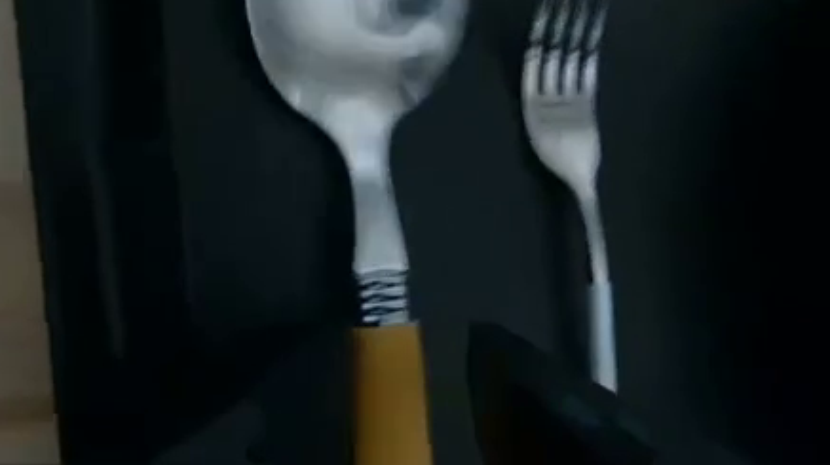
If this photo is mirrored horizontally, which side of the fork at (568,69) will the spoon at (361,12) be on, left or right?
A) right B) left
A

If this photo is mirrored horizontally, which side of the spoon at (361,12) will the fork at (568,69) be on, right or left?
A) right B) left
B

